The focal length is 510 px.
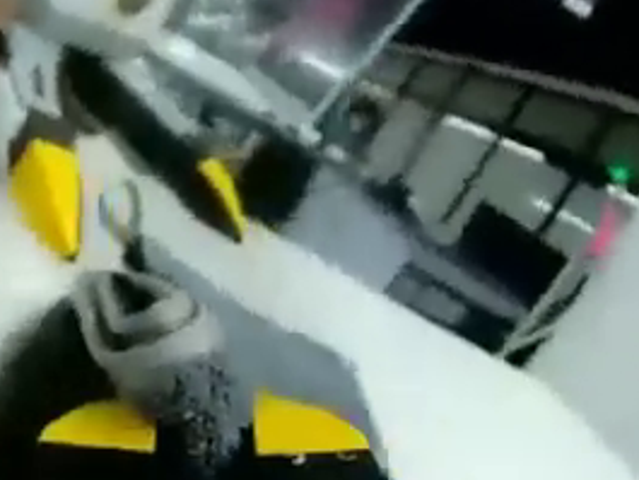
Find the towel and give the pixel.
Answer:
(162, 348)

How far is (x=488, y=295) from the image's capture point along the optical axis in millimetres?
2578

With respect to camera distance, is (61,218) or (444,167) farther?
(444,167)

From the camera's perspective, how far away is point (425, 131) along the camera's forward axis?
502.8 cm

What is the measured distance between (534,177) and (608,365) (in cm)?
204.4

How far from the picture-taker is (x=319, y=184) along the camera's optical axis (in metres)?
2.806

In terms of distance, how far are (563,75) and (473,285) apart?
2484 mm

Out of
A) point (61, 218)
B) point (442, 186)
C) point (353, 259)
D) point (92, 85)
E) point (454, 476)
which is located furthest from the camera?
point (442, 186)

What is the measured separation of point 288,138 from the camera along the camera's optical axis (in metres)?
0.540

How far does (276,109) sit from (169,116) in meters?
0.272

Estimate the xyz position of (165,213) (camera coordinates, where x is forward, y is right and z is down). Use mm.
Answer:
(456, -141, -23)

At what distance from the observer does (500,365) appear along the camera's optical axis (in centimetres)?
91.6

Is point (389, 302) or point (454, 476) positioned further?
point (389, 302)

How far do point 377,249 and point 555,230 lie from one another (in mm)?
2033

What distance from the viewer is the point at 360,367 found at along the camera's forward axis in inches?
17.52

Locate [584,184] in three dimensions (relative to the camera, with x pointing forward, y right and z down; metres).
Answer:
(3.555, 2.063, -0.332)

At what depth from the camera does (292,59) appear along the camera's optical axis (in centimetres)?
67.6

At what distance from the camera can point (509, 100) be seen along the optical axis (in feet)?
14.298
